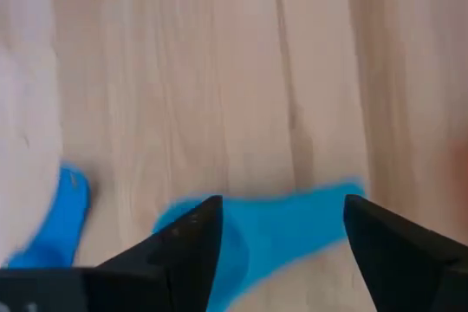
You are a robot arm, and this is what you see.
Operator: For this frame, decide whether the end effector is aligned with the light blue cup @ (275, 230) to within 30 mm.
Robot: No.
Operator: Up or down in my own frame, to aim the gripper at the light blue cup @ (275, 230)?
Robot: Down.
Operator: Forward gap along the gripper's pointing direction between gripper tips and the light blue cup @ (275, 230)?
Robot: ~5.1 cm.
